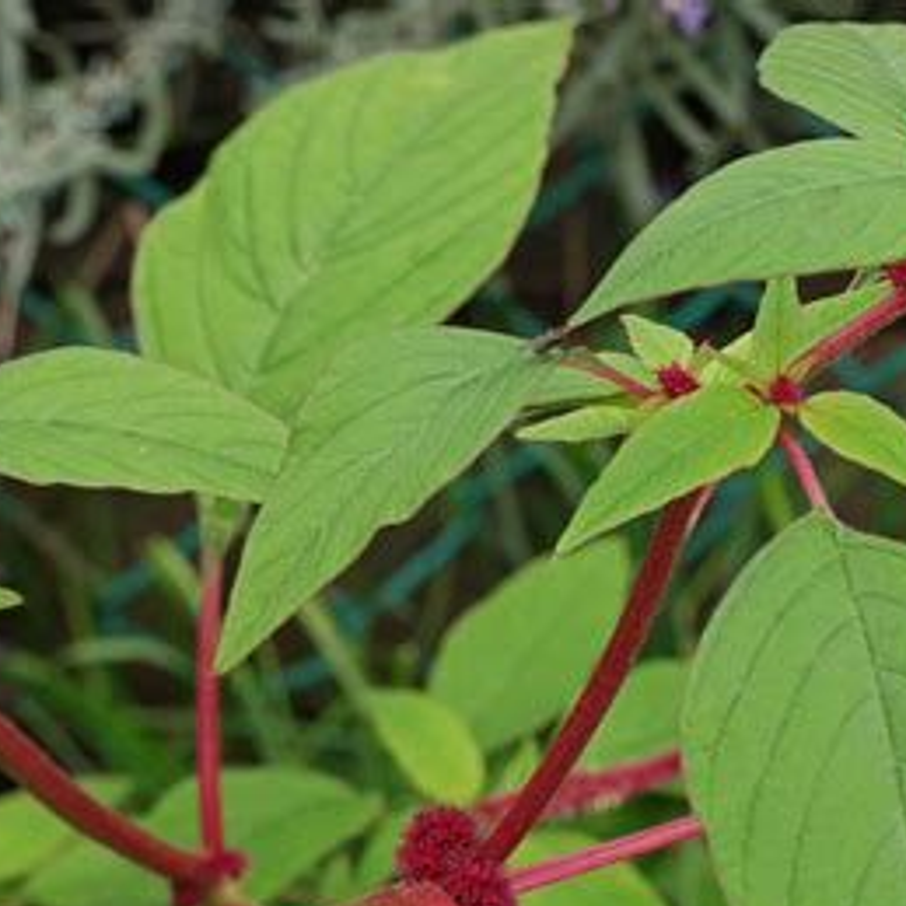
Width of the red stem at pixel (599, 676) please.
Maybe 0.007 metres.
